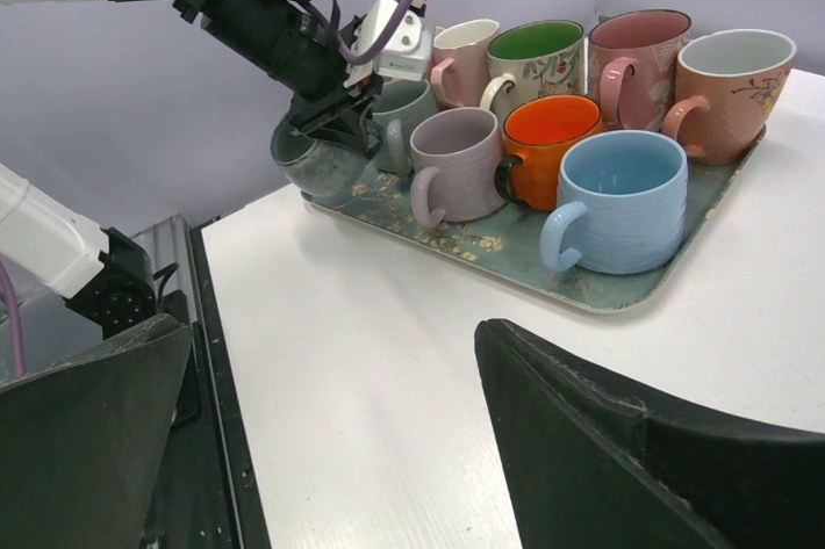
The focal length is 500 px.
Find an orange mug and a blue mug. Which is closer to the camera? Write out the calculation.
Orange mug: at (557, 120), depth ≈ 49.7 cm
Blue mug: at (615, 226), depth ≈ 39.4 cm
Comparison: 39.4 < 49.7
Closer to the camera: blue mug
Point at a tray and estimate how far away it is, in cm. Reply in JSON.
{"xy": [492, 244], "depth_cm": 50.6}
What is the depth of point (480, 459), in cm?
36.4
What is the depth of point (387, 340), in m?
0.470
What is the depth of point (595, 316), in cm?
41.4
